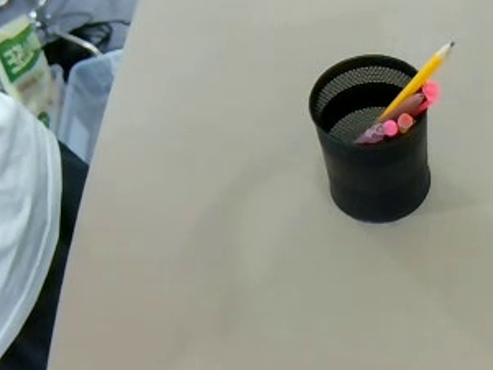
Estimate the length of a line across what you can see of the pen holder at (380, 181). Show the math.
True size ≈ 12.5 cm
Edges: (354, 57), (394, 219)
Apparent size = sqrt((394 - 354)^2 + (219 - 57)^2) = 167 px
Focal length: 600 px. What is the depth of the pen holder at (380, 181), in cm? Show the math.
Depth = focal length * true size / apparent size = 600 * 12.5 / 167 = 44.9 cm
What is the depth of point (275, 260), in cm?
46.0
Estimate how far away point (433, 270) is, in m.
0.435
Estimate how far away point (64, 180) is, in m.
0.703
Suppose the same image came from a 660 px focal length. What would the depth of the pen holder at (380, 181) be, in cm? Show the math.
Depth = focal length * true size / apparent size = 660 * 12.5 / 167 = 49.4 cm
